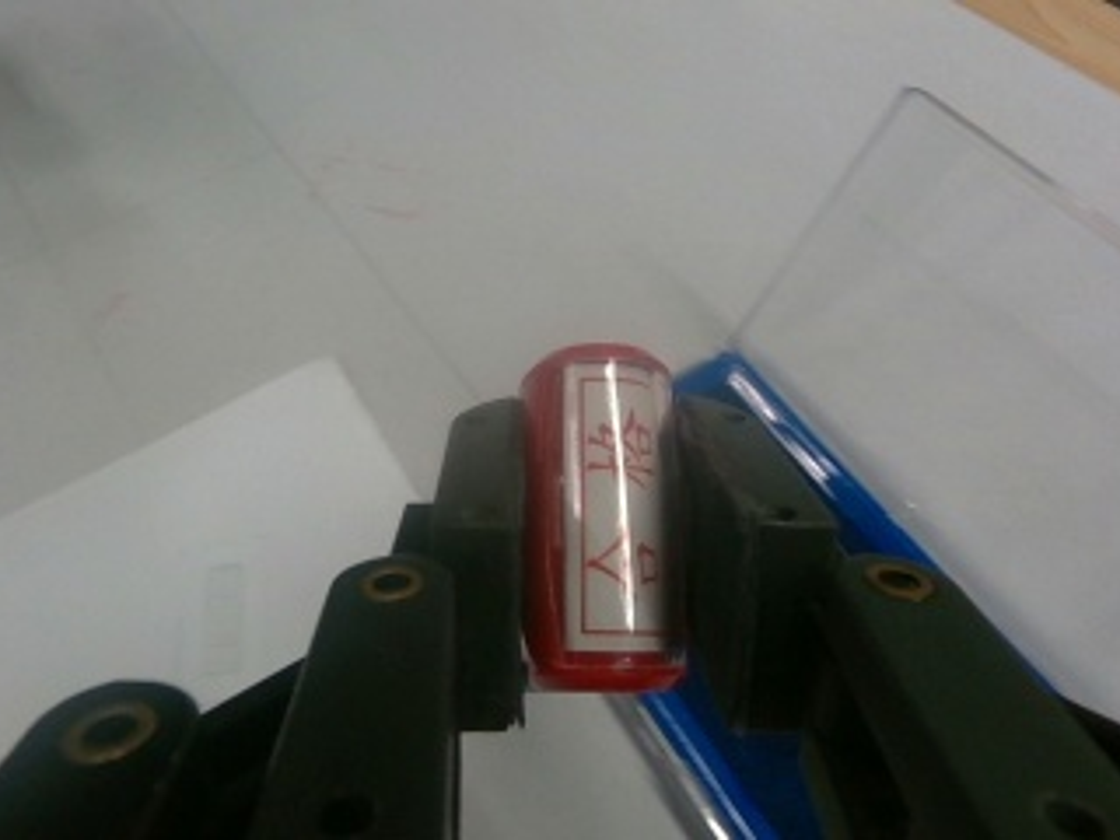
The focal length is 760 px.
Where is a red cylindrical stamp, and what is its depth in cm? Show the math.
Position in the image: (596, 390)
Opposite edges: (599, 344), (604, 691)
Size in the image = sqrt((604 - 599)^2 + (691 - 344)^2) = 347 px
Real size ≈ 4.3 cm
Depth = focal length * real size / size in the image = 760 * 4.3 / 347 = 9.4 cm
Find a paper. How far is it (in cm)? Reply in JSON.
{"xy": [152, 575], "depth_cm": 20.4}
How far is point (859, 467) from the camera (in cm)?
22.2
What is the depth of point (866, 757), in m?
0.066
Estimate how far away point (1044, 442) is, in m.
0.226
